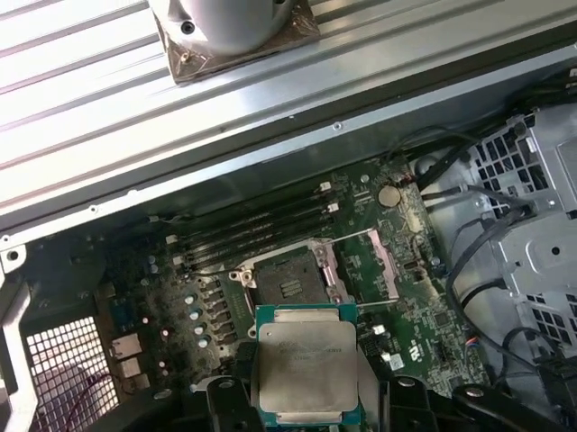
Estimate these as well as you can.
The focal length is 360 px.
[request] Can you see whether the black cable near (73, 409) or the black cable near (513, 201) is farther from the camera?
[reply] The black cable near (513, 201).
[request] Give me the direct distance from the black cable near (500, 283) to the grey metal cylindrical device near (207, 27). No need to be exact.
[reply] 0.36m.
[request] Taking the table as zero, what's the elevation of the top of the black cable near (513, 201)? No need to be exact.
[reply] 0.06m.
